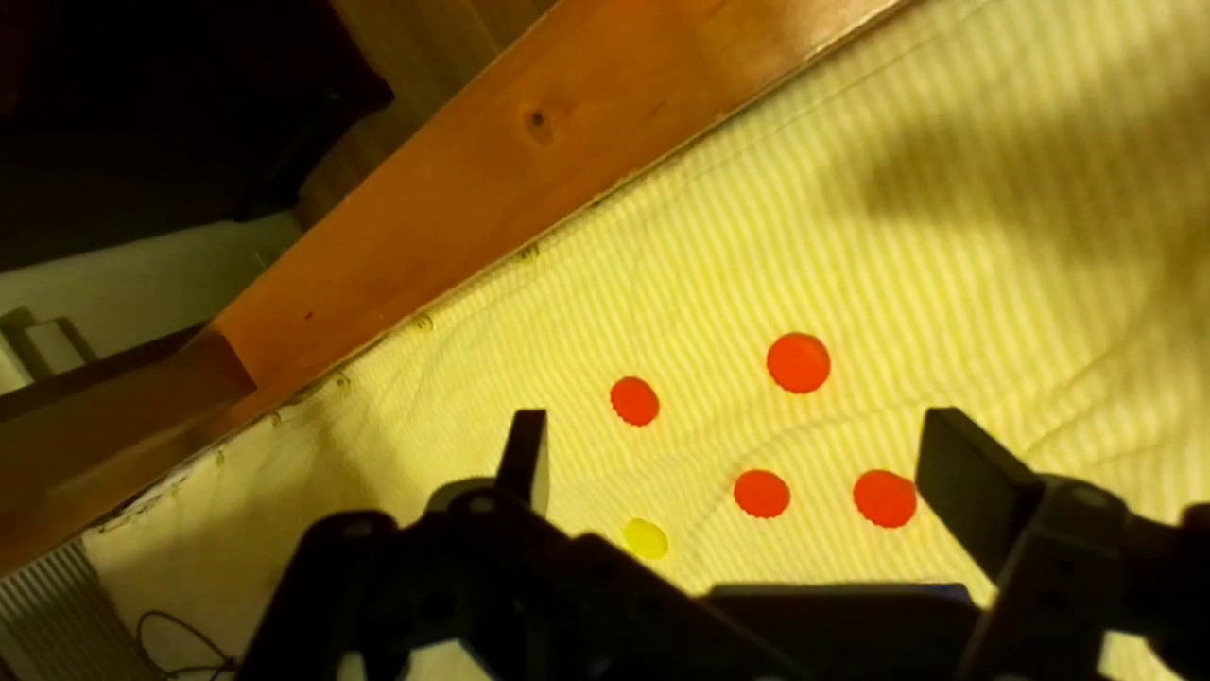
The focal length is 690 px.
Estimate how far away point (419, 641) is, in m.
0.114
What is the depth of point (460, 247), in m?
0.325
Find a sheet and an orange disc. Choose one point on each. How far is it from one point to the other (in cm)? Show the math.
Sheet: at (700, 304), depth: about 37.3 cm
Orange disc: at (800, 361), depth: about 35.7 cm
Offset in the image plane: about 5.8 cm
Depth offset = 37.3 - 35.7 = 1.6 cm
Distance = sqrt(offset in the image plane^2 + depth offset^2) = sqrt(5.8^2 + 1.6^2) = 6.0 cm
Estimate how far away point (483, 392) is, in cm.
47.9
